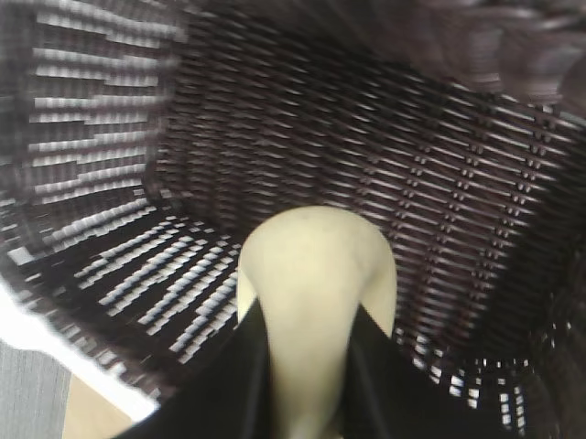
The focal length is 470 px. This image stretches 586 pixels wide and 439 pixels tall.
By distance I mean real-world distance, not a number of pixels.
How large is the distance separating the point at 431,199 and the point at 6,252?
20.0 cm

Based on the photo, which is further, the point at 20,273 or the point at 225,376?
the point at 20,273

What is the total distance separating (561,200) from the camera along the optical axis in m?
0.192

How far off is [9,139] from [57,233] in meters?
0.052

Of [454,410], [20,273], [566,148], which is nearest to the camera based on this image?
[454,410]

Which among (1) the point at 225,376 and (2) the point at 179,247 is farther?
(2) the point at 179,247

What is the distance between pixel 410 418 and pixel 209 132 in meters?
0.203

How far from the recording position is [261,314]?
0.342ft

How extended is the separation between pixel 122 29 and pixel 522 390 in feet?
0.811

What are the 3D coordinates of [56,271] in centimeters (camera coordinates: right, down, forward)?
(-11.7, 3.0, 23.2)

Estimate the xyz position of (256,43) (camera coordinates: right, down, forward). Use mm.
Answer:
(-19, -80, 226)

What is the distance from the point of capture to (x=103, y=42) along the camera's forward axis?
228mm

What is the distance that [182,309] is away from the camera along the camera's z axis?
0.229 m

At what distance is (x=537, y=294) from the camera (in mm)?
203

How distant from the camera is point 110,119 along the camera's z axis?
0.811 feet

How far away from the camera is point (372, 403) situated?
72 mm

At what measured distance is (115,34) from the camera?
23.0cm

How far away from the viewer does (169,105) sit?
25.3cm

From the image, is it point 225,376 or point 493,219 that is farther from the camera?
point 493,219

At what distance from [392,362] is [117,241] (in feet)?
0.666

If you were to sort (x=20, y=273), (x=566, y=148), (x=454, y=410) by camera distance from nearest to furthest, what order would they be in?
1. (x=454, y=410)
2. (x=566, y=148)
3. (x=20, y=273)

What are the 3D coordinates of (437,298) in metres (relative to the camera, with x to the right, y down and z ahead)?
(0.066, 0.041, 0.219)
